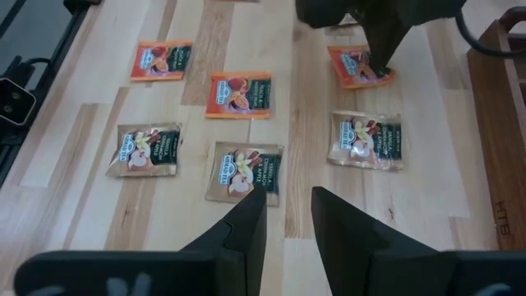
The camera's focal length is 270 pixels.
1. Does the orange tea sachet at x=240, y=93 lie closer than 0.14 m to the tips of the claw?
No.
